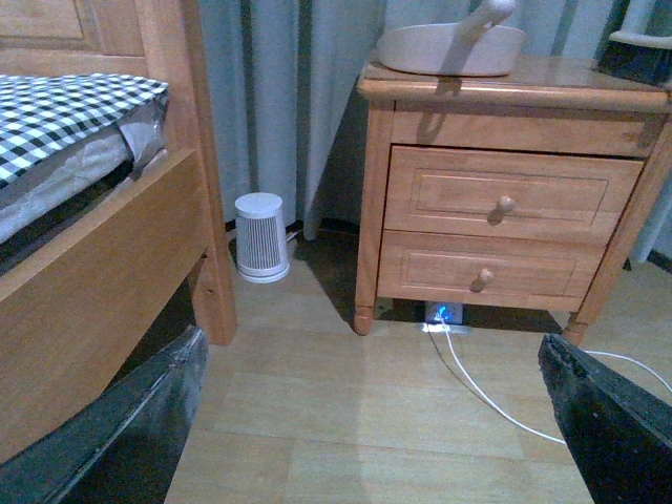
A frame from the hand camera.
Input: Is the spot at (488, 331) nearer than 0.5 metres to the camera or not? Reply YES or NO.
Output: NO
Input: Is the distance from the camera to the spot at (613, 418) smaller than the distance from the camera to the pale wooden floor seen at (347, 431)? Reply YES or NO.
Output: YES
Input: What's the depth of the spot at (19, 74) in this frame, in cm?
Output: Close to 55.7 centimetres.
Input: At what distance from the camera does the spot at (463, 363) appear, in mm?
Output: Depth: 815 millimetres.
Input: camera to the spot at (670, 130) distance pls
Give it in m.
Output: It's 0.602 metres away.
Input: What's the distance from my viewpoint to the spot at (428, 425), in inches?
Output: The depth is 27.5 inches.
